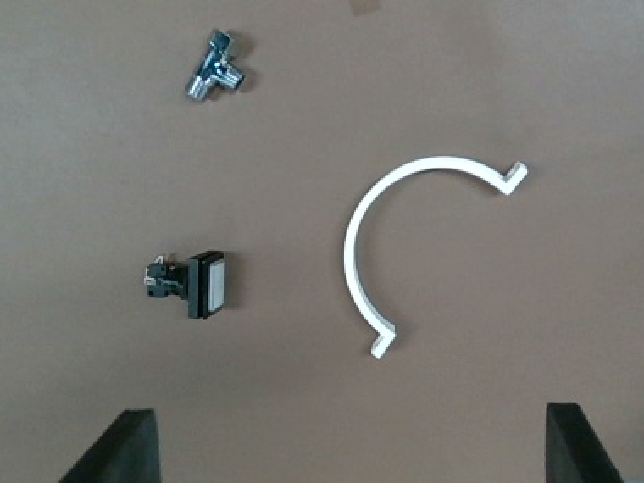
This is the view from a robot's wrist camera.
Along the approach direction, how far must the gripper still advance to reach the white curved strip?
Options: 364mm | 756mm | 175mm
364mm
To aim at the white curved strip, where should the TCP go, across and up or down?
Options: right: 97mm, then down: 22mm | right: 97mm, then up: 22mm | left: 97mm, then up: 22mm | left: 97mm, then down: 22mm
right: 97mm, then up: 22mm
